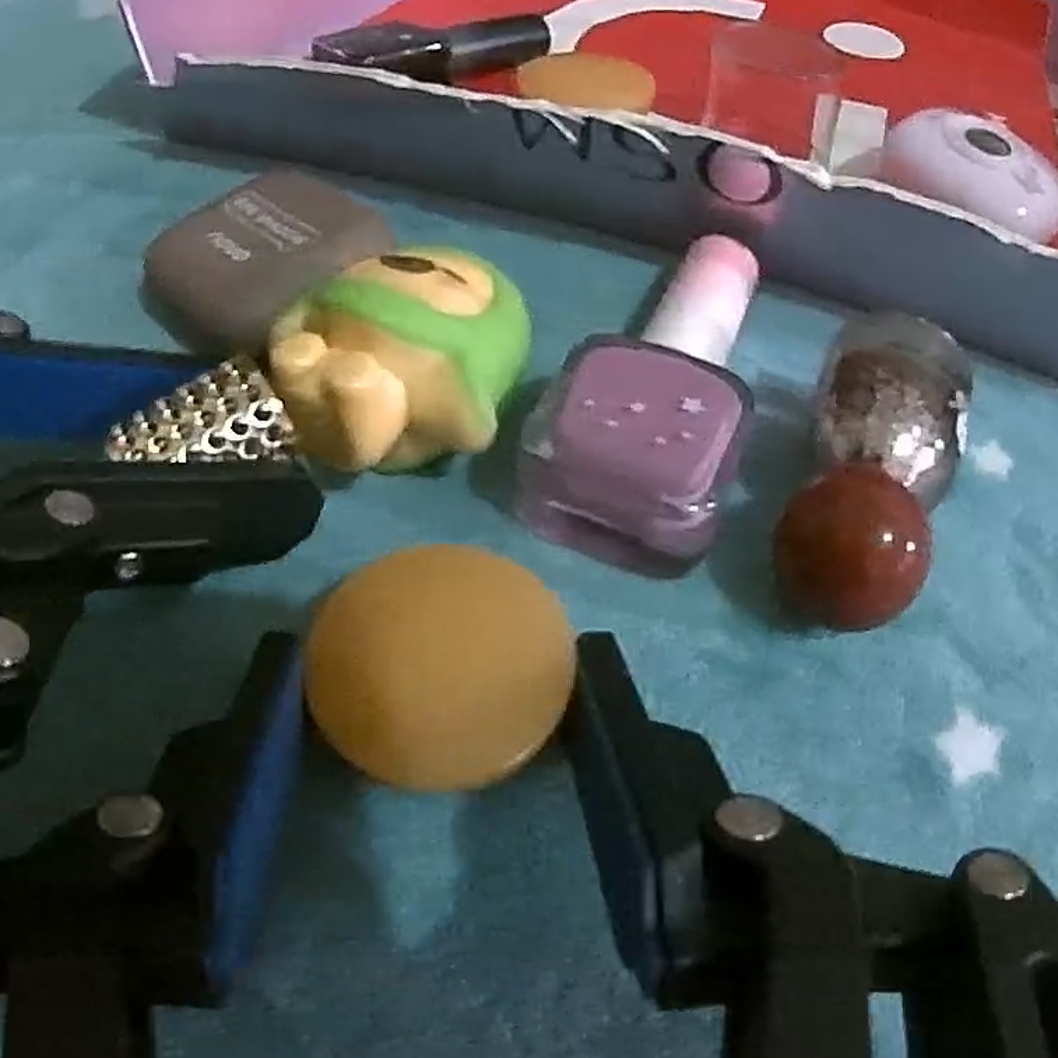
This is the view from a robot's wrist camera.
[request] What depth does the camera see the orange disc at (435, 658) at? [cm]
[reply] 11.2
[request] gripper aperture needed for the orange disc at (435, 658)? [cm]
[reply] 3.7
